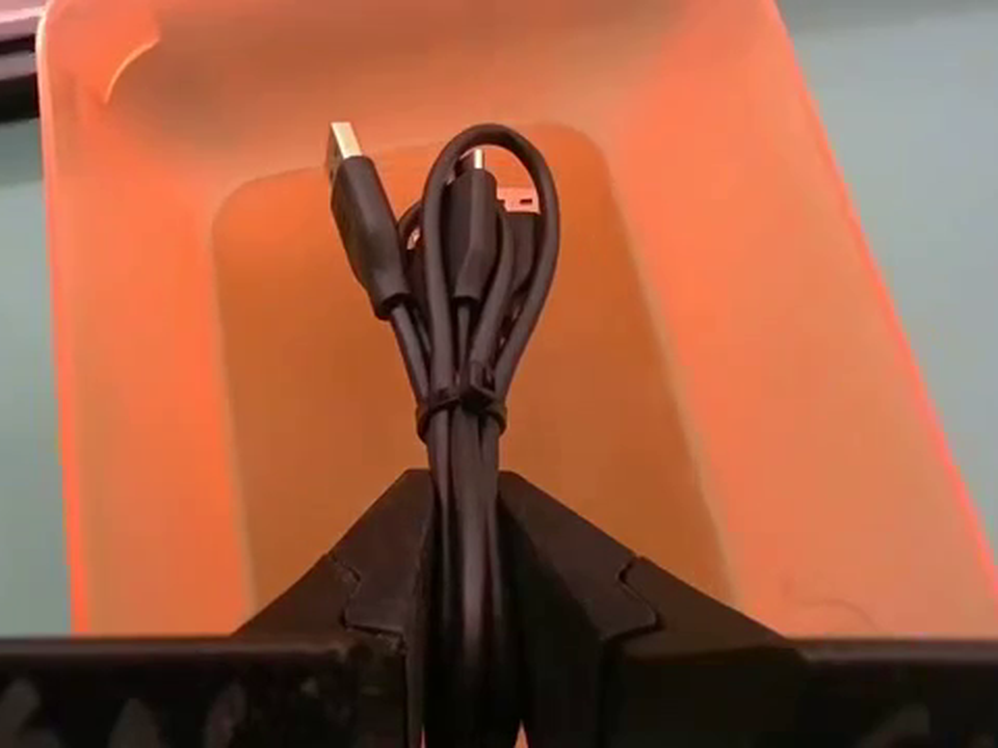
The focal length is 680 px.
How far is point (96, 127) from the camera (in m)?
0.136
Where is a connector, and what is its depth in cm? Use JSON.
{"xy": [360, 204], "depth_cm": 13.5}
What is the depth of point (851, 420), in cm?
16.5
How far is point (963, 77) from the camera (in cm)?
18.7
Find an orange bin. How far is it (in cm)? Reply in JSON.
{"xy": [724, 426], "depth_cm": 16.5}
